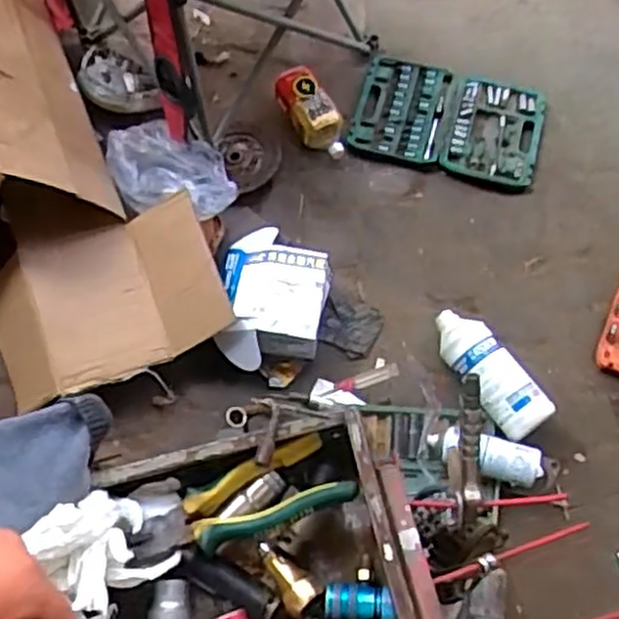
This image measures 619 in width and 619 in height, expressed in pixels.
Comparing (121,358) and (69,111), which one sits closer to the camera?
(121,358)

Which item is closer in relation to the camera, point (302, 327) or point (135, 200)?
point (302, 327)

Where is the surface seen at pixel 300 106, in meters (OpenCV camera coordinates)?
(-0.019, -0.426, 1.535)

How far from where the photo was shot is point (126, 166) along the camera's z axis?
4.514 feet

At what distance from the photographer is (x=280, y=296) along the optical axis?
4.250 ft

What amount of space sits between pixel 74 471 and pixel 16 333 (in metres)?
0.865

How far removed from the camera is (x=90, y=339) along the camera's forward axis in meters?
1.291

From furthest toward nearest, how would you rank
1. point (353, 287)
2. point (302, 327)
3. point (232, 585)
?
point (353, 287) → point (302, 327) → point (232, 585)

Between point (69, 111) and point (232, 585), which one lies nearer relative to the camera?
point (232, 585)

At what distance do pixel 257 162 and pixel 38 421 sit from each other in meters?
1.051

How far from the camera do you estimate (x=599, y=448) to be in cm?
128.0

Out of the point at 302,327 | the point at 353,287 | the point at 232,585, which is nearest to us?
the point at 232,585

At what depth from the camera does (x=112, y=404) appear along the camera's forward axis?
4.279 feet

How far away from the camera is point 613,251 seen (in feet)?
4.689

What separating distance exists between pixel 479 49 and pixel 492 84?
7.01 inches

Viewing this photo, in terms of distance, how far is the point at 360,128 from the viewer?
1.539 metres

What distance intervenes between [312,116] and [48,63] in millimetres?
530

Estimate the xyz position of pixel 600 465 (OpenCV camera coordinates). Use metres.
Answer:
(0.503, 0.270, 1.269)

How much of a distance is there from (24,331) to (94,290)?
0.485 ft

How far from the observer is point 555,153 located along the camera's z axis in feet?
5.012

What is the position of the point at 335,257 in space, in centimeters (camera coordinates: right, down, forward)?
(5.1, -10.1, 143.0)

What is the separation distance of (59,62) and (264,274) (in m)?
0.611

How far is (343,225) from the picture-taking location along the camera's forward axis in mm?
1457
